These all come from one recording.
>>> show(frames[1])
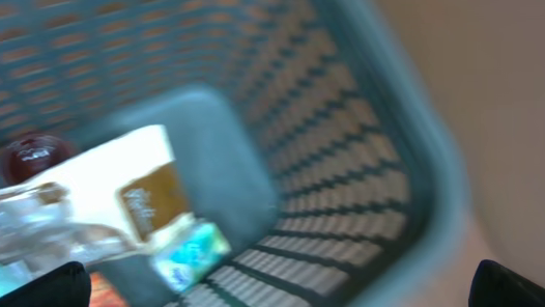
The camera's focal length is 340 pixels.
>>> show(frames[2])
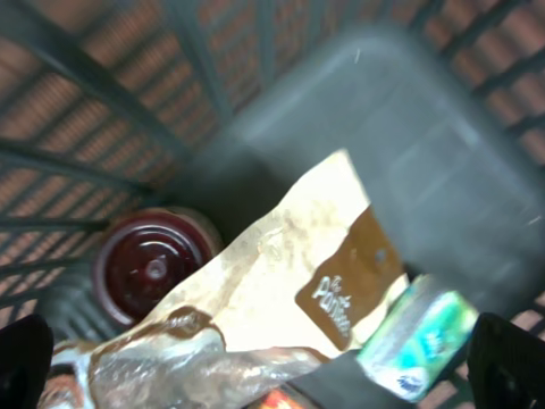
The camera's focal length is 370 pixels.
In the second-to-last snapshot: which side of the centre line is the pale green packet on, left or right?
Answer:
Left.
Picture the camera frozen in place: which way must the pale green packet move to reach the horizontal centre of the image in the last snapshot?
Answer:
Left.
